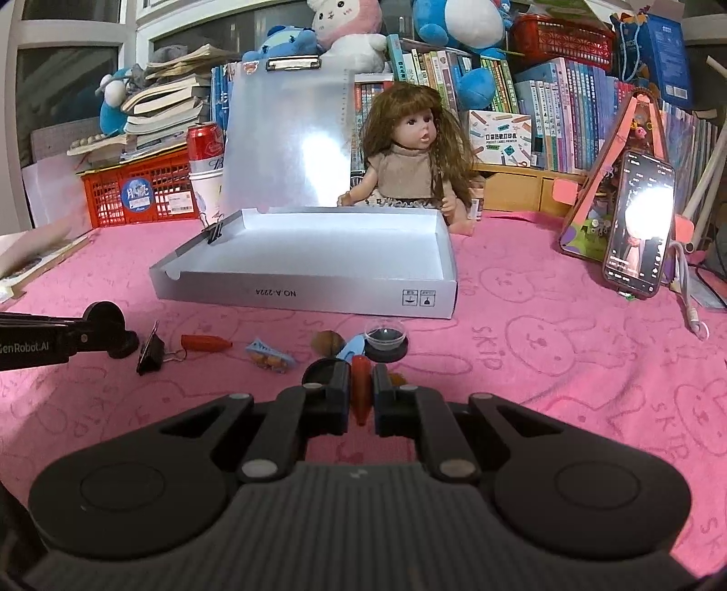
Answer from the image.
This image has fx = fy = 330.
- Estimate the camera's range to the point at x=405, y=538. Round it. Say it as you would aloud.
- Four centimetres
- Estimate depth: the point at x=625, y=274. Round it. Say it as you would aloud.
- Thirty centimetres
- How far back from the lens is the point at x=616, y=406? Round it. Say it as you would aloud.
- Seventeen centimetres
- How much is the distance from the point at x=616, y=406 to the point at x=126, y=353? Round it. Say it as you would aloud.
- Thirty-eight centimetres
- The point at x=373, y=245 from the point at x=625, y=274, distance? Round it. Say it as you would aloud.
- Thirty-one centimetres
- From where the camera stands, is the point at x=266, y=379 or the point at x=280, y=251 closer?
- The point at x=266, y=379
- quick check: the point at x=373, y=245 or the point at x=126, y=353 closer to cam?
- The point at x=126, y=353
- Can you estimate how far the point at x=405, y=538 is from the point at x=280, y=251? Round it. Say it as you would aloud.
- Forty centimetres
